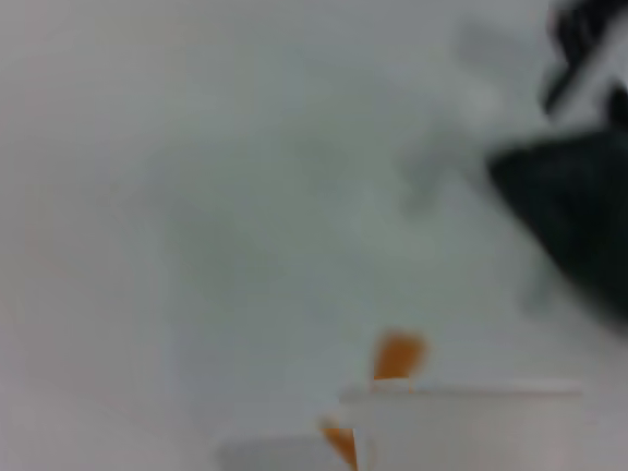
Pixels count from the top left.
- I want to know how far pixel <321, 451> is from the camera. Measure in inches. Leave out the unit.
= 10.4
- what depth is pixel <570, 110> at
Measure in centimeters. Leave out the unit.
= 40.3
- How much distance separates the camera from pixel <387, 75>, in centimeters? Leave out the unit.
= 38.9
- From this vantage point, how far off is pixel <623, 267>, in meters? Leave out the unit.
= 0.315
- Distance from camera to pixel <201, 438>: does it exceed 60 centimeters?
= nope
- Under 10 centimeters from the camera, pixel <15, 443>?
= nope
